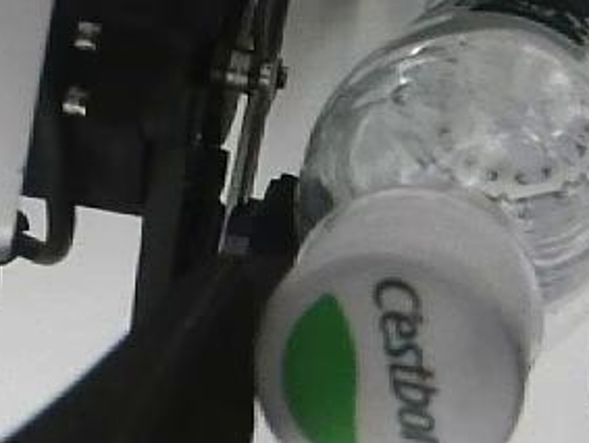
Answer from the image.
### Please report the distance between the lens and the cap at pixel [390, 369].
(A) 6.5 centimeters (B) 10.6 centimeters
B

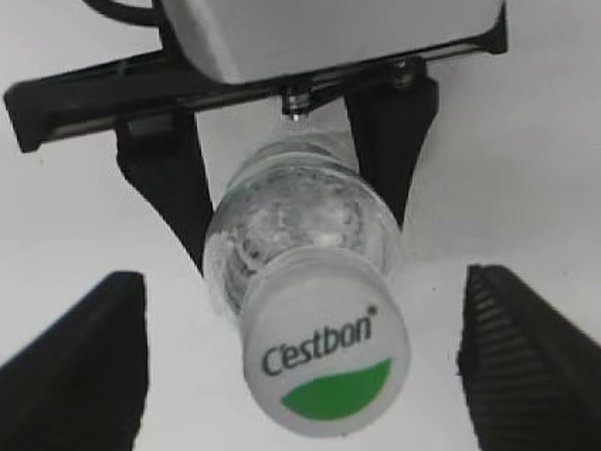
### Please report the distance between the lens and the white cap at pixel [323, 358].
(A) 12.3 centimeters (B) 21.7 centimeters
A

